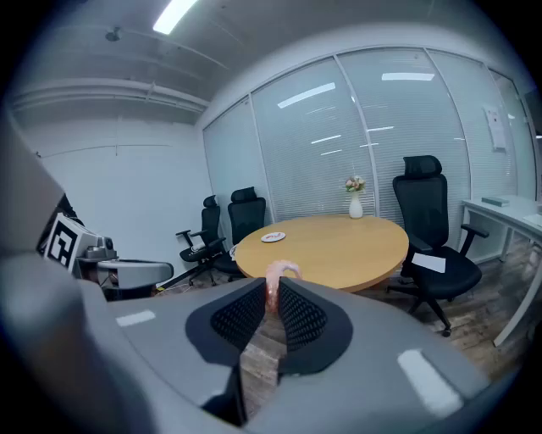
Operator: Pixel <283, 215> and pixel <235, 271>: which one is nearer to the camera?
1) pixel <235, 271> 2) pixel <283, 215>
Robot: 1)
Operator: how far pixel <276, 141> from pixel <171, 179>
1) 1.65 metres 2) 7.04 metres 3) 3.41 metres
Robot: 1)
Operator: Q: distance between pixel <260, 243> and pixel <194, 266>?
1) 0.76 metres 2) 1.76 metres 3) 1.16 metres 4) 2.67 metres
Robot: 2)
